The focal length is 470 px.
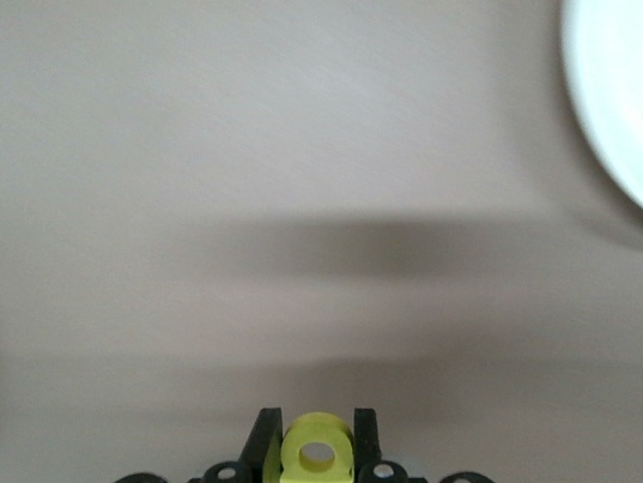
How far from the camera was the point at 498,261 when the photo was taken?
0.218 metres

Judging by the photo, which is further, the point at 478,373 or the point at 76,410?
the point at 76,410

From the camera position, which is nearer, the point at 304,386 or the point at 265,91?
the point at 265,91

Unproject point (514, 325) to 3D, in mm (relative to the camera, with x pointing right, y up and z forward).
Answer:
(95, -41, 222)

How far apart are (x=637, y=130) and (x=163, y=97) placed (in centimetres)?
21.1

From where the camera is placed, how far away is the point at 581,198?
21.0 centimetres

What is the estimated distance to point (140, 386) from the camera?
0.803ft

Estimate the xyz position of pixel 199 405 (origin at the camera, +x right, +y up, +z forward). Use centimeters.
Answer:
(-6.4, -8.6, 24.4)

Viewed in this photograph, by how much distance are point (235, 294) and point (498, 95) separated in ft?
0.509

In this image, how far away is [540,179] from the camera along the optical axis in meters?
0.210

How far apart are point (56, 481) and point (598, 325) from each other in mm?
300

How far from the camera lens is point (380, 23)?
20.6 centimetres

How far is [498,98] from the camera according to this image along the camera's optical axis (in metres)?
0.207

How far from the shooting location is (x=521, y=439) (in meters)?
0.231

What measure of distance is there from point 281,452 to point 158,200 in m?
0.137

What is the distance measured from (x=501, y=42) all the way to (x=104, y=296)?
8.82 inches

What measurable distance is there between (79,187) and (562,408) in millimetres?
264

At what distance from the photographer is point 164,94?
22.0cm

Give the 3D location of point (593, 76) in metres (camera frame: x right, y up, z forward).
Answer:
(0.112, 0.068, 0.187)

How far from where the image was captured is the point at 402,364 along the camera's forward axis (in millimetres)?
231
